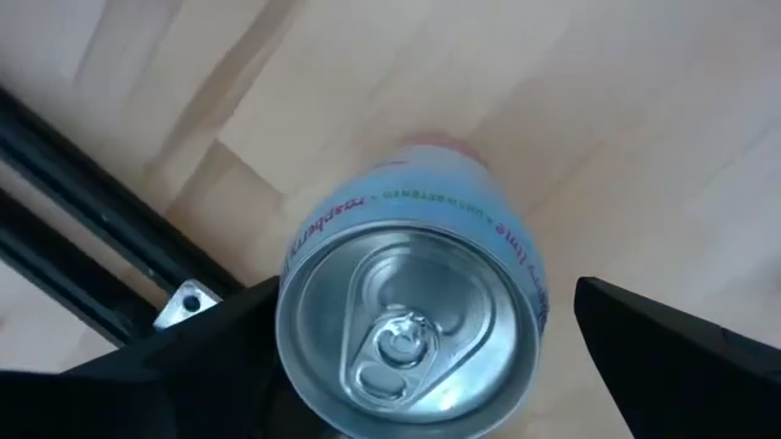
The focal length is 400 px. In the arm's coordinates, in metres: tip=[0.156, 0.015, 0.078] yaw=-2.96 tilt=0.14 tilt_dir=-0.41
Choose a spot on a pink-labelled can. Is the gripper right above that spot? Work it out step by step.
Pink-labelled can: at (409, 323)
Spot straight below the gripper: (430, 292)
Gap right in the image: about -0.004 m
Gap up in the image: about 0.006 m, after correcting for the viewing angle (in raw pixels, the point is below the landing spot)
Image right, in the arm's axes = (cos(yaw), sin(yaw)) = (cos(-2.96), sin(-2.96)) = (-0.984, -0.181)
Image up, in the arm's axes = (-sin(yaw), cos(yaw)) = (0.181, -0.984)
Move = gap right * image right + gap up * image up = -0.004 * (-0.984, -0.181) + 0.006 * (0.181, -0.984) = (0.005, -0.005) m
New position = tip + move = (0.156, 0.015) + (0.005, -0.005) = (0.161, 0.010) m
Distance to move = sqrt(0.005^2 + (-0.005)^2) = 0.007 m
Lined up (within 0.02 m)? 0.007 < 0.02, so yes
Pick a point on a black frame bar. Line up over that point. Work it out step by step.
Black frame bar: at (84, 209)
Spot straight below the gripper: (430, 292)
Gap right in the image: about -0.177 m
Gap up in the image: about 0.002 m
Image right, in the arm's axes = (cos(yaw), sin(yaw)) = (cos(-2.96), sin(-2.96)) = (-0.984, -0.181)
Image up, in the arm's axes = (-sin(yaw), cos(yaw)) = (0.181, -0.984)
Move = gap right * image right + gap up * image up = -0.177 * (-0.984, -0.181) + 0.002 * (0.181, -0.984) = (0.175, 0.030) m
New position = tip + move = (0.156, 0.015) + (0.175, 0.030) = (0.331, 0.045) m
Distance to move = sqrt(0.175^2 + 0.030^2) = 0.178 m
Lined up before moving (within 0.02 m)? 0.178 >= 0.02, so no
